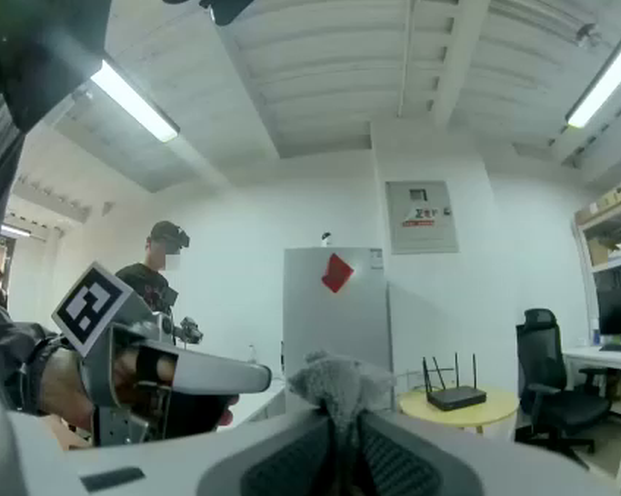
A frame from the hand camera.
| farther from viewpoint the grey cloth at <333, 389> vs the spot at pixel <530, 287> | spot at pixel <530, 287> |
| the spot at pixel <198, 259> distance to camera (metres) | 2.03 |
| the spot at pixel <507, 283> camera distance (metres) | 1.16 |
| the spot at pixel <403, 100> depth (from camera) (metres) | 1.70 |
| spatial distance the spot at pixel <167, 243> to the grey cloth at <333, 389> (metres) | 1.45 |
